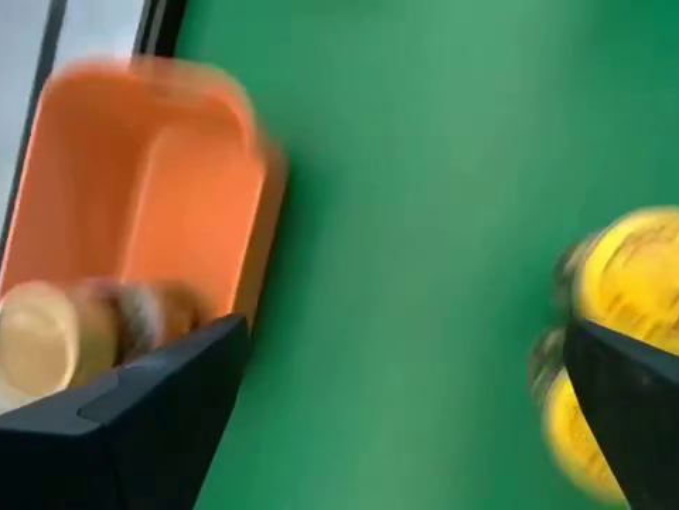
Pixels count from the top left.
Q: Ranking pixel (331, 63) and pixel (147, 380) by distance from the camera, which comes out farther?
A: The more distant is pixel (331, 63).
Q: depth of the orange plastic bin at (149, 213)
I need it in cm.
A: About 34.0 cm from the camera.
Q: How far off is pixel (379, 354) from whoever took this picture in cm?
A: Approximately 28.6 cm.
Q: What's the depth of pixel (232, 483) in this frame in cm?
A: Roughly 31.7 cm from the viewpoint.
